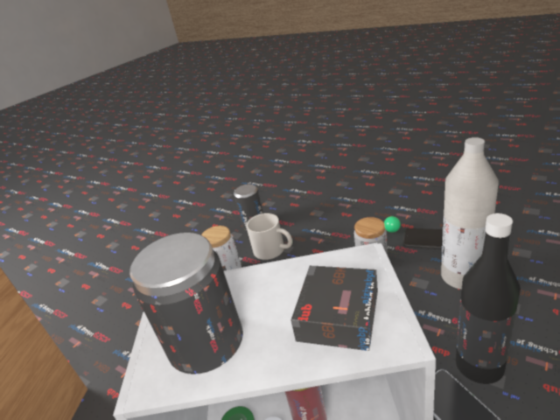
Pixel x=320, y=165 is how far from the camera?
A) 534.3 cm
B) 1040.6 cm
C) 274.3 cm
D) 140.8 cm

D) 140.8 cm

The jar at x=187, y=302 is how far from the camera?
A) 19.8 cm
B) 37.9 cm

B) 37.9 cm

The bottle at x=488, y=307 is how far from the camera?
A) 57.2 cm
B) 119.9 cm

A) 57.2 cm

Pixel x=442, y=410 is how far from the camera?
A) 34.2 cm
B) 63.1 cm

B) 63.1 cm

The mug at x=268, y=239 is how far from the camera?
A) 99.9 cm
B) 175.0 cm
C) 32.6 cm
D) 57.0 cm

A) 99.9 cm

Pixel x=404, y=343 is how far from the camera?
A) 42.5 cm
B) 25.1 cm
C) 72.0 cm

A) 42.5 cm

Kindly provide the distance between the bottle at x=488, y=307 and the mug at x=268, y=239.
A) 118.5 cm
B) 53.9 cm
C) 573.0 cm
D) 260.6 cm

B) 53.9 cm

